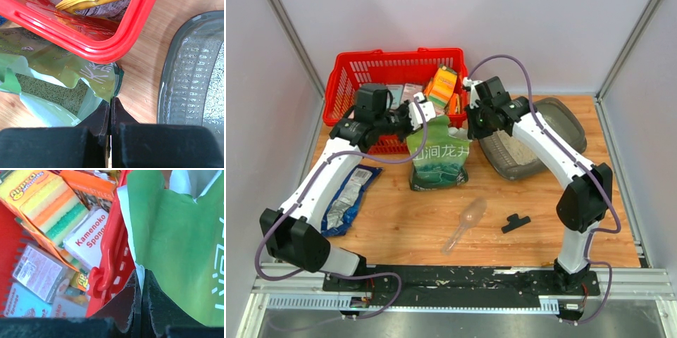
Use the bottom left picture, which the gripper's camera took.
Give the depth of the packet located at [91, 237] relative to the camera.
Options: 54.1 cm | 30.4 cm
30.4 cm
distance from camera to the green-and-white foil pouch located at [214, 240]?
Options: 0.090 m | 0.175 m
0.175 m
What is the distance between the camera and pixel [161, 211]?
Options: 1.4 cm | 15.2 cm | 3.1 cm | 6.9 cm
15.2 cm
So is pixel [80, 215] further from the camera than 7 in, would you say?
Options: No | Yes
Yes
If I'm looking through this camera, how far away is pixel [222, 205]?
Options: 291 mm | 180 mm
180 mm
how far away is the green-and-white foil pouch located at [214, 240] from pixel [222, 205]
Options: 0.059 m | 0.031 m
0.031 m
